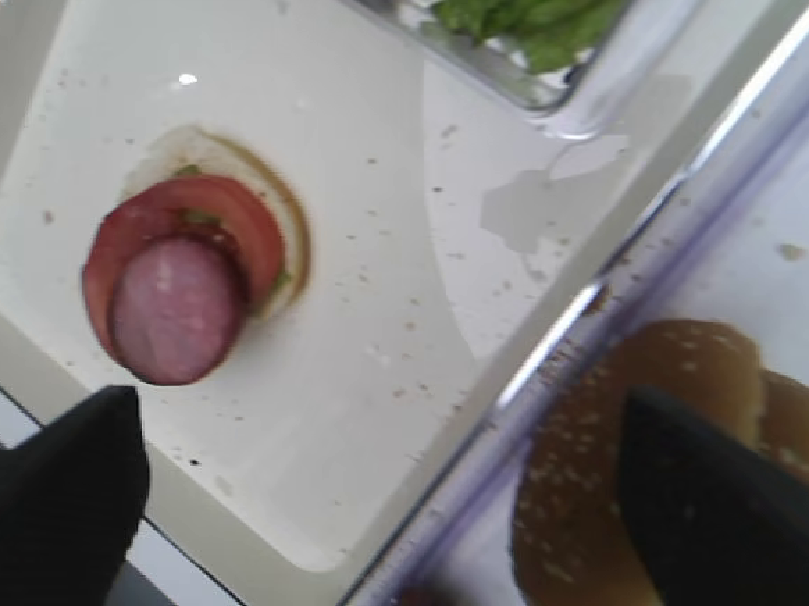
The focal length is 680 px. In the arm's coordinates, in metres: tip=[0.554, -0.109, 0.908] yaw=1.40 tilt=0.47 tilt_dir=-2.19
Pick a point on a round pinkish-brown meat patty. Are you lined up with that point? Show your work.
Round pinkish-brown meat patty: at (180, 306)
Going straight down, the gripper lands at: (534, 286)
Offset right in the image: about -0.115 m
Offset up in the image: about -0.010 m
Image right, in the arm's axes = (cos(yaw), sin(yaw)) = (cos(1.40), sin(1.40)) = (0.170, 0.985)
Image up, in the arm's axes = (-sin(yaw), cos(yaw)) = (-0.985, 0.170)
Move = offset right * image right + offset up * image up = -0.115 * (0.170, 0.985) + (-0.010) * (-0.985, 0.170) = (-0.010, -0.115) m
Target = tip + move = (0.554, -0.109) + (-0.010, -0.115) = (0.544, -0.224) m
Distance to move = sqrt((-0.010)^2 + (-0.115)^2) = 0.115 m
Lined up (within 0.02 m)? 0.115 >= 0.02, so no
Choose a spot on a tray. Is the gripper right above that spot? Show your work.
Tray: at (571, 109)
Going straight down, the gripper lands at: (534, 286)
Offset right in the image: about 0.009 m
Offset up in the image: about 0.060 m
Image right, in the arm's axes = (cos(yaw), sin(yaw)) = (cos(1.40), sin(1.40)) = (0.170, 0.985)
Image up, in the arm's axes = (-sin(yaw), cos(yaw)) = (-0.985, 0.170)
Move = offset right * image right + offset up * image up = 0.009 * (0.170, 0.985) + 0.060 * (-0.985, 0.170) = (-0.058, 0.019) m
Target = tip + move = (0.554, -0.109) + (-0.058, 0.019) = (0.496, -0.090) m
Distance to move = sqrt((-0.058)^2 + 0.019^2) = 0.061 m
Lined up (within 0.02 m)? 0.061 >= 0.02, so no
